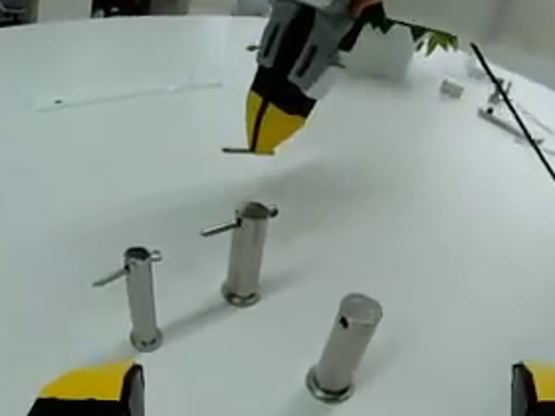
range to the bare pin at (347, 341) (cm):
18.5
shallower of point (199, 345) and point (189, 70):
point (199, 345)
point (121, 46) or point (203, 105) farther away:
point (121, 46)
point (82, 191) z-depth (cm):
33.0
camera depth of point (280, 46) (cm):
30.6
